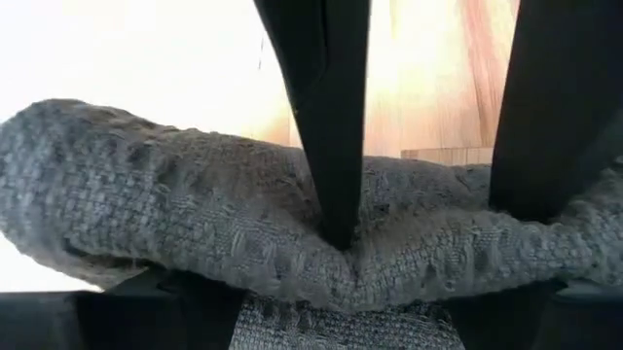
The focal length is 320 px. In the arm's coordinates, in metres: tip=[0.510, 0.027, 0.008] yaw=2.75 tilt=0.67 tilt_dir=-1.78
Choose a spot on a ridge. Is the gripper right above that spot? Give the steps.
Ridge: pixel (195, 224)
Going straight down, the gripper lands at: (343, 232)
Gap right in the picture ≈ -0.026 m
Gap up in the picture ≈ -0.005 m (measured parallel to the ground, though from here the point appears above the landing spot)
Picture right, in the arm's axes = (cos(yaw), sin(yaw)) = (cos(2.75), sin(2.75)) = (-0.924, 0.382)
Picture up, in the arm's axes = (-sin(yaw), cos(yaw)) = (-0.382, -0.924)
Move = gap right · picture right + gap up · picture up = -0.026 · (-0.924, 0.382) + (-0.005) · (-0.382, -0.924) = (0.026, -0.005) m
Goal = tip + move = (0.510, 0.027) + (0.026, -0.005) = (0.536, 0.022) m
Distance to move = √(0.026² + (-0.005)²) = 0.026 m
Lined up (within 0.02 m)? 0.026 ≥ 0.02, so no
